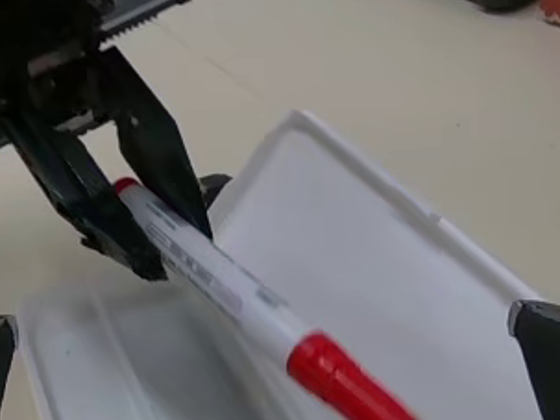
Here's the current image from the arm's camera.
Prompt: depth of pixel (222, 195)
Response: Maybe 34.3 centimeters.

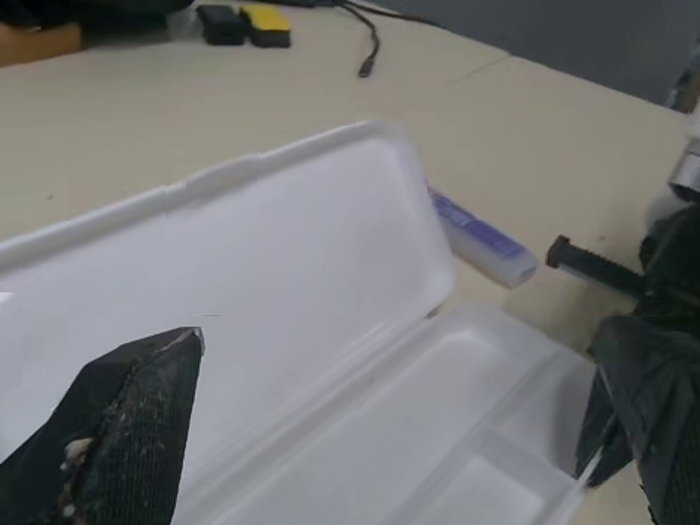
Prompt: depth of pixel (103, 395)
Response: Maybe 7.0 centimeters.

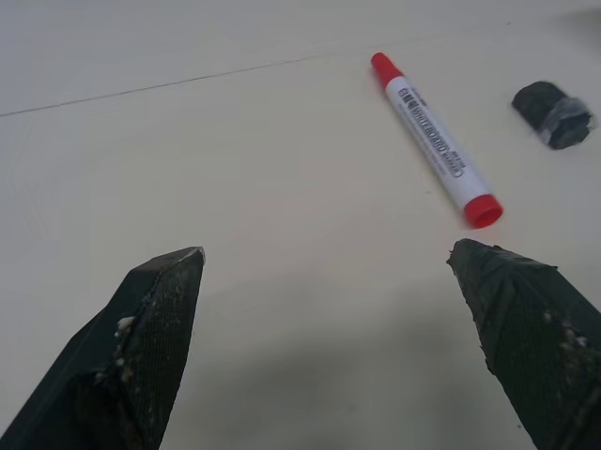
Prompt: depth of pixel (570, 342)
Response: Maybe 6.0 centimeters.

